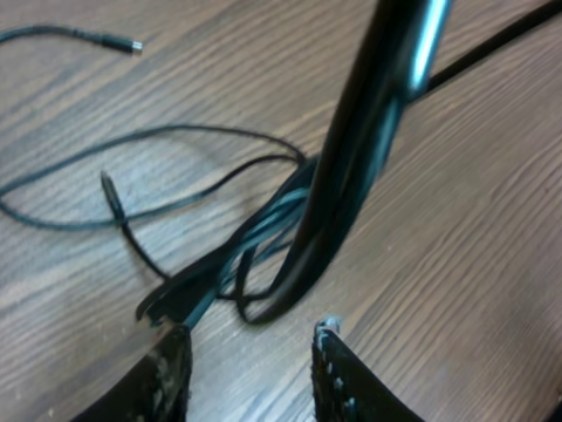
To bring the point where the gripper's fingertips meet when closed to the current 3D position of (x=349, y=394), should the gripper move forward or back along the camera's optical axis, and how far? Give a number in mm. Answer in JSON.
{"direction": "back", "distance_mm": 31}

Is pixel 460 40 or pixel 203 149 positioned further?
pixel 460 40

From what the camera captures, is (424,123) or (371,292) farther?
(424,123)

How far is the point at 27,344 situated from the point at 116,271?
0.232 feet

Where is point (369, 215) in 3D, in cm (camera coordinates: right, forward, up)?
(7.9, 34.7, -0.4)

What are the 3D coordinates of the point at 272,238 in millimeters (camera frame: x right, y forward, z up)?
(-8, 309, -22)

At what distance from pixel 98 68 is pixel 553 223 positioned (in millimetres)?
475

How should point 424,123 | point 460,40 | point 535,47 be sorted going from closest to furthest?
1. point 424,123
2. point 460,40
3. point 535,47

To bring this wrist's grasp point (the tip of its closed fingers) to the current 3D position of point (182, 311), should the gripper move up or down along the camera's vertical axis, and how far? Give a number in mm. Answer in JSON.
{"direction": "down", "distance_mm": 39}

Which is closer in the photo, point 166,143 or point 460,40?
point 166,143

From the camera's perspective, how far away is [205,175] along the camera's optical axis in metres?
0.299

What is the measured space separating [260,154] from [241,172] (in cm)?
2.4

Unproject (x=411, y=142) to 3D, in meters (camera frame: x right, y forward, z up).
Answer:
(0.126, 0.378, 0.067)

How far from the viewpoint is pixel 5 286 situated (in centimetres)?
23.8

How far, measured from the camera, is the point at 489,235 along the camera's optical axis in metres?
0.393

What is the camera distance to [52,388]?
0.238m

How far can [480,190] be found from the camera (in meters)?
0.399

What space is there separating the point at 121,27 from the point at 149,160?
111 mm

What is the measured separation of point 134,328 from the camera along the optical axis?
261 millimetres

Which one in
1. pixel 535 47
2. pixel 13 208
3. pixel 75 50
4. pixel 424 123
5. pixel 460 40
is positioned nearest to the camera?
pixel 13 208

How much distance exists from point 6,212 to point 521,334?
461 millimetres

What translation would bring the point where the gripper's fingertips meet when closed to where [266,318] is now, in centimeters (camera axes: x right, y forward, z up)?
(-0.5, 20.2, -5.0)

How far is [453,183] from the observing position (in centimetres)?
38.8

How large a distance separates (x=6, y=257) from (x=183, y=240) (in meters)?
0.117

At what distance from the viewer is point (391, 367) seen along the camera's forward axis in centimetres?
32.9

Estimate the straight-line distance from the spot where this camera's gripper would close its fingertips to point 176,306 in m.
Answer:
0.195

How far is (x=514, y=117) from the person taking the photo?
43.6 cm
